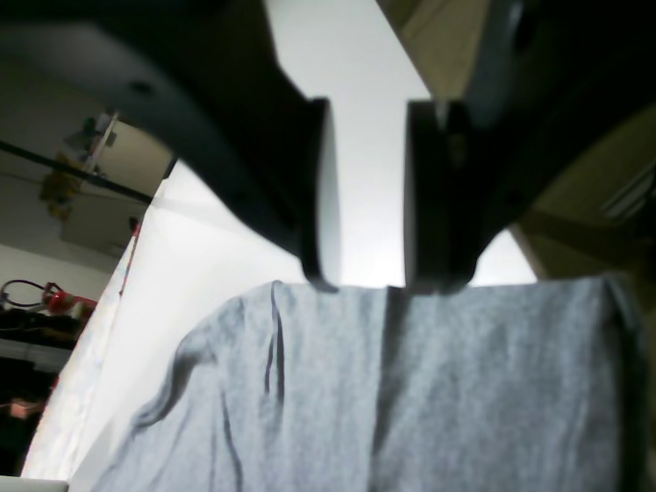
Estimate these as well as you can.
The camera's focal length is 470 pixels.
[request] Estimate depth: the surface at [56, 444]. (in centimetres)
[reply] 91.4
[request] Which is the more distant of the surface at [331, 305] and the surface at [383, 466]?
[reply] surface at [331, 305]
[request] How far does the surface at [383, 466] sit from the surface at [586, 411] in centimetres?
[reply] 8.4
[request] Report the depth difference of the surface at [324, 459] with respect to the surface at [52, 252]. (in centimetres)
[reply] -287.0
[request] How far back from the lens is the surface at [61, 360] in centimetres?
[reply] 144.9
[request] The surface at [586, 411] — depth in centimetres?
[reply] 12.2
